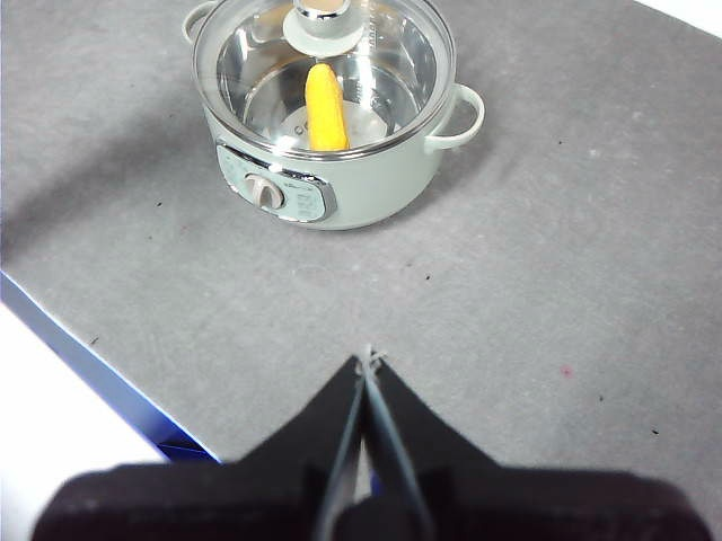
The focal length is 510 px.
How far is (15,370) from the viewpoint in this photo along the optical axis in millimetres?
477

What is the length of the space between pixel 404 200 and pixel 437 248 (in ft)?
0.213

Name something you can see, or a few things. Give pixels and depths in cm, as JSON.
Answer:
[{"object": "grey counter", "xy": [542, 283], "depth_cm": 52.2}, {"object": "lid", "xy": [384, 51], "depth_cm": 53.6}, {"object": "corn", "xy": [325, 107], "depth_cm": 51.3}]

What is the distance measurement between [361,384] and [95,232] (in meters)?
0.518

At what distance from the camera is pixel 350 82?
56.8 centimetres

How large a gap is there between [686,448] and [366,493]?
12.66 inches

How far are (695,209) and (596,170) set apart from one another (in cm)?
11.2

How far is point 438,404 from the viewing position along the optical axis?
1.537 ft

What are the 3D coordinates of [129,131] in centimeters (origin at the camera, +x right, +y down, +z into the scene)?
(-28.1, -16.1, 59.7)

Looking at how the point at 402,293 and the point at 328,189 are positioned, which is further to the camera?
the point at 402,293

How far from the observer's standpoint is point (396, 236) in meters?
0.545

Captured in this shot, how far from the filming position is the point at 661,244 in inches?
21.37

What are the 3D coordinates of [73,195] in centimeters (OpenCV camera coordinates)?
(-32.3, -8.0, 55.7)

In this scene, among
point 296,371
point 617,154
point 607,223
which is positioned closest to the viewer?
point 296,371

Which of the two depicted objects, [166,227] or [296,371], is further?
[166,227]

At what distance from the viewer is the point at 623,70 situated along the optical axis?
2.131 feet

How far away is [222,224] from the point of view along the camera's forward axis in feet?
1.791

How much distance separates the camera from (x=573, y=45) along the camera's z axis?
66.8 centimetres
